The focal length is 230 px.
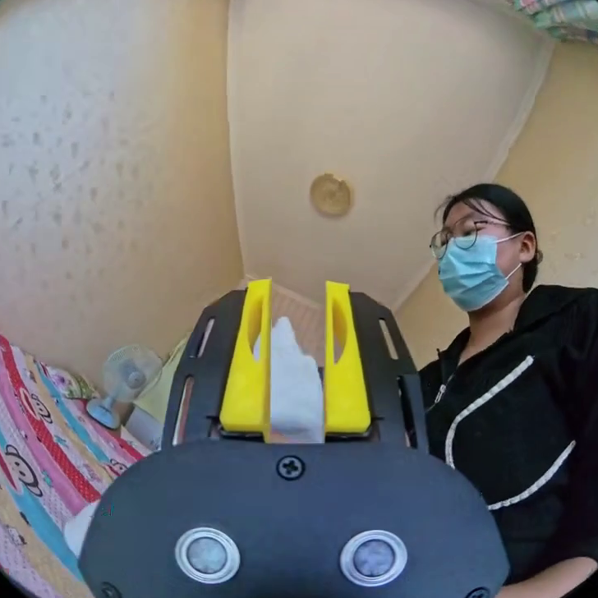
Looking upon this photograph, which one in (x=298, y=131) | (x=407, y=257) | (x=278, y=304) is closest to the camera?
(x=298, y=131)

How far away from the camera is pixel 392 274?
8.075 ft

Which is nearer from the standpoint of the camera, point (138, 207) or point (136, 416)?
point (138, 207)

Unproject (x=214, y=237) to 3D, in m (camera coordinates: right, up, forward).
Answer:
(-0.910, 0.652, 2.349)

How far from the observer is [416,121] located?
123.7cm

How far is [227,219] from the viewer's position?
242.6cm

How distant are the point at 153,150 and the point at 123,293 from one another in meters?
1.067

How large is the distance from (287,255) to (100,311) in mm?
2092

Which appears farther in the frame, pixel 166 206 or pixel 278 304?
pixel 278 304

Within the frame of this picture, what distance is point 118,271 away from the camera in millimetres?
1372

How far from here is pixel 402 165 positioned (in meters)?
1.545

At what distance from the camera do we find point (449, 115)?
43.09 inches

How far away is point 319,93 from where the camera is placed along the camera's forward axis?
1.288 metres

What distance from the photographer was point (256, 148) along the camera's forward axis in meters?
1.817

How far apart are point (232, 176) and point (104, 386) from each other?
2181 mm

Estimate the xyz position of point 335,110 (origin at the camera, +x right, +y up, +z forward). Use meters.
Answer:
(0.271, 1.401, 1.366)

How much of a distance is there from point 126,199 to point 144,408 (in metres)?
1.953

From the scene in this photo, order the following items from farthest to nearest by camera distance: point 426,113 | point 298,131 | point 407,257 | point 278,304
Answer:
1. point 278,304
2. point 407,257
3. point 298,131
4. point 426,113

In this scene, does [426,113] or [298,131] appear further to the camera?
[298,131]

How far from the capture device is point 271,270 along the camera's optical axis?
3.196 meters

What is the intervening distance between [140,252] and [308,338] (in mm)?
2285

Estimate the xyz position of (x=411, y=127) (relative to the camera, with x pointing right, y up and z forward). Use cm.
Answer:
(82.1, 124.0, 128.5)

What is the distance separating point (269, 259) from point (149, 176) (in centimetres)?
190.2
